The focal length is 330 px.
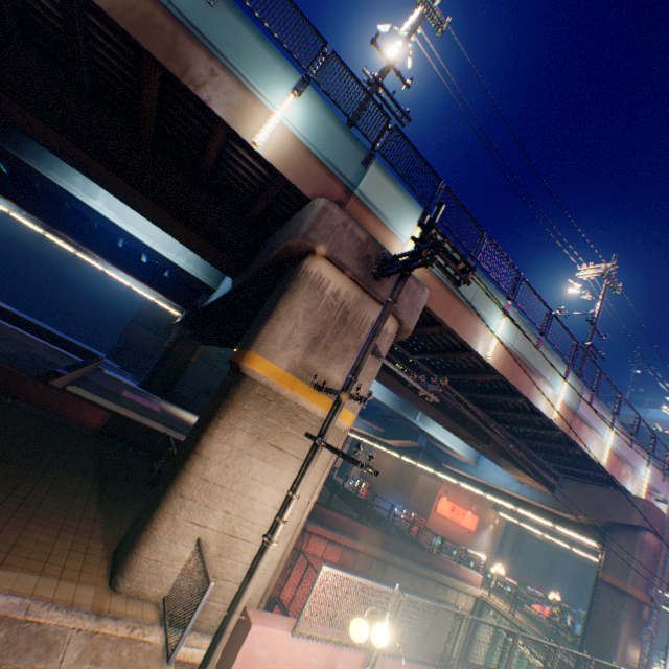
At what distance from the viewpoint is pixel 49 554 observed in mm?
6020

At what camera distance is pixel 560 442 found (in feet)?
54.1

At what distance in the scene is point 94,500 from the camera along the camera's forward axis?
8.56 metres

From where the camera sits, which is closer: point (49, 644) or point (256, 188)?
point (49, 644)

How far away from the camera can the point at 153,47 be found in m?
7.03

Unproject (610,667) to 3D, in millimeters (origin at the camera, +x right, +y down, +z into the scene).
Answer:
(9777, 11773, 11828)

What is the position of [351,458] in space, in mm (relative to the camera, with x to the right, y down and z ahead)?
(253, 1814, 4898)

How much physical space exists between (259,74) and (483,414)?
16318 mm

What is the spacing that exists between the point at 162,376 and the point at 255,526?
30.6 metres

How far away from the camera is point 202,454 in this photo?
6.76 metres

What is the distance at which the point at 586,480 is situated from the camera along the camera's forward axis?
19.3 metres

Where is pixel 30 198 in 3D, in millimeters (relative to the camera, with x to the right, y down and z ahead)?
(-19362, -8698, 21328)

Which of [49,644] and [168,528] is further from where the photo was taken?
[168,528]

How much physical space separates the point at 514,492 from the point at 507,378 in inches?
539

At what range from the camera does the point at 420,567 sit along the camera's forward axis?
21.3 meters

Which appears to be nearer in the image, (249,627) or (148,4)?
(249,627)

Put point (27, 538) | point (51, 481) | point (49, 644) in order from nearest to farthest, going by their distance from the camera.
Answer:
1. point (49, 644)
2. point (27, 538)
3. point (51, 481)

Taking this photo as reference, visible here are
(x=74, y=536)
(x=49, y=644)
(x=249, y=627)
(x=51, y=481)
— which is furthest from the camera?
(x=51, y=481)

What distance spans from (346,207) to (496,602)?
28158 mm

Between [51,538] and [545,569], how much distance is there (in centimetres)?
8845

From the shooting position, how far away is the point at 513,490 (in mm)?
22062

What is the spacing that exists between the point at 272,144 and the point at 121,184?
16.8 feet

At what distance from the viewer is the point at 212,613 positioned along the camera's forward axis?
676 cm
